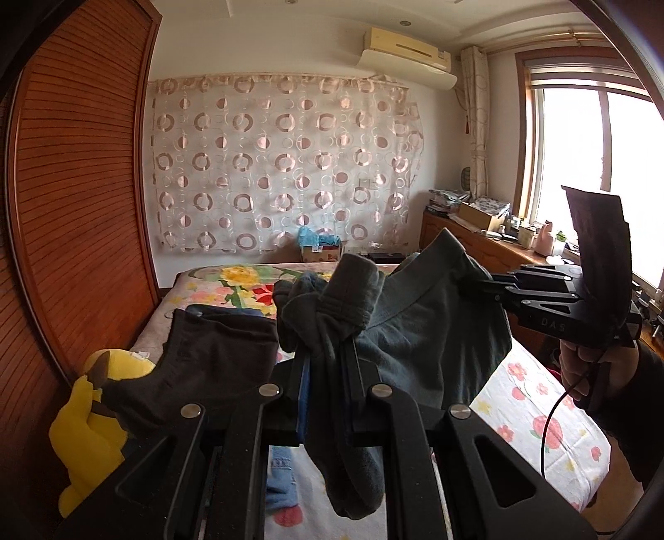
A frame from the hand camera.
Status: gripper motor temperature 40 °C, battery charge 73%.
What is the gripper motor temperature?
40 °C
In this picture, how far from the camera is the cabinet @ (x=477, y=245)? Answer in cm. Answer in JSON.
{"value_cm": 147}
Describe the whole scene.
This is a bedroom with a flower-print bed in the middle, and dark clothes are being held up or lying over it near the black gripper. A sheer curtain with a circle pattern hangs on the back wall, and a bright window is on the right above a cluttered wooden counter. A hand on the right is holding another black device, and a yellow plush-looking item sits at the lower left.
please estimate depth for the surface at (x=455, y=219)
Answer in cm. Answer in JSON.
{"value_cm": 170}
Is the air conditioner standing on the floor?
No, it is mounted high on the wall.
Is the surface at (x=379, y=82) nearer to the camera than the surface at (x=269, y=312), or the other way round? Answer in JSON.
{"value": "surface at (x=269, y=312)"}
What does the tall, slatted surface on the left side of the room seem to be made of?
Reddish-brown wood
